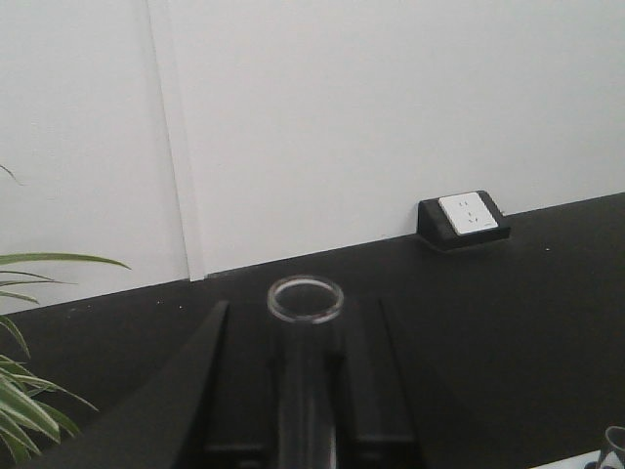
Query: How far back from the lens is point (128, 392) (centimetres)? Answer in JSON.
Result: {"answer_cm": 57.4}
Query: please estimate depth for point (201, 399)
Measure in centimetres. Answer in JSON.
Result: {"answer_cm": 7.8}
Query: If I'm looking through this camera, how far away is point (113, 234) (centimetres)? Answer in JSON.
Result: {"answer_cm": 74.9}
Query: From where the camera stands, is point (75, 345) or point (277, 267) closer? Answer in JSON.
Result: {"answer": "point (75, 345)"}
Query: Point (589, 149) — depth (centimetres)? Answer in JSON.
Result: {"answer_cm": 101.1}
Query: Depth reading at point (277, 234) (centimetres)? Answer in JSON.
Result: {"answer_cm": 84.5}
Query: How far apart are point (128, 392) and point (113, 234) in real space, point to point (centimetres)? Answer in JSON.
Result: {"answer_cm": 26.4}
